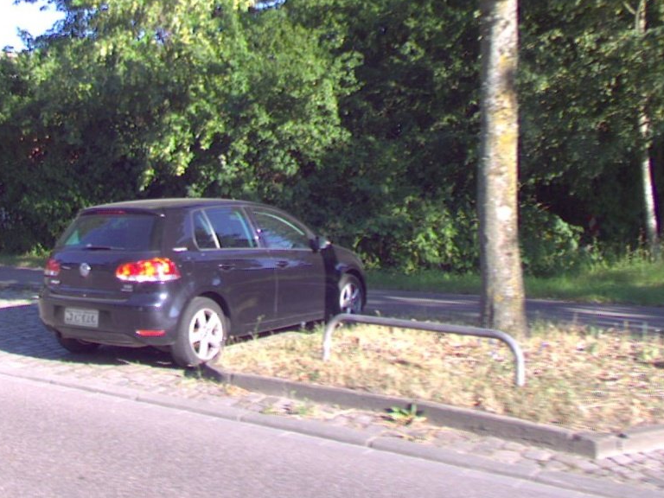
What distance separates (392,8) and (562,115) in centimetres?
346

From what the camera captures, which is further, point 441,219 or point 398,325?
point 441,219

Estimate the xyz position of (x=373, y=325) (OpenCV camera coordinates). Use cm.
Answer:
(42, 83, 1014)

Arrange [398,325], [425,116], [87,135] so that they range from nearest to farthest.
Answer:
[398,325] → [425,116] → [87,135]

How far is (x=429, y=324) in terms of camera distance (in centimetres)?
944

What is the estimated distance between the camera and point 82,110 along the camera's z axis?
730 inches

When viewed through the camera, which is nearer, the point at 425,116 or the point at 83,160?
the point at 425,116

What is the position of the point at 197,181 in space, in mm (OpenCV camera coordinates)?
(-2788, -1343, 17680)

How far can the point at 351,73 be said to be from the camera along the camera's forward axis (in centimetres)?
1631

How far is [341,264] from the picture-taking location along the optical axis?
9.54 m

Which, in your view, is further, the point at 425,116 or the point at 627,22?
the point at 425,116

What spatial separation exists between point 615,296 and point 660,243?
494 cm

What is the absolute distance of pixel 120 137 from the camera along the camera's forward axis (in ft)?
63.9

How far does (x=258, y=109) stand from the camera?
51.6ft

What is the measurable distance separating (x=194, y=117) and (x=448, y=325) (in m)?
9.15

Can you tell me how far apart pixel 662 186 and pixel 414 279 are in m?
6.39

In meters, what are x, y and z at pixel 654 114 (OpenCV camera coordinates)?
(5.02, -2.12, 14.91)

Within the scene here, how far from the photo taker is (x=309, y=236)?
9206 millimetres

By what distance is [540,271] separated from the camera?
45.5 ft

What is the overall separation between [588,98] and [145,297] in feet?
37.7

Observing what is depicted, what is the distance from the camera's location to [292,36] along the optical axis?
60.0ft

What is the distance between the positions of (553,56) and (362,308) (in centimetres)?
666

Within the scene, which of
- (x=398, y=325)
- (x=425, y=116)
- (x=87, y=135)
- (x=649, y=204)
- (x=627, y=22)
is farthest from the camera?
(x=87, y=135)
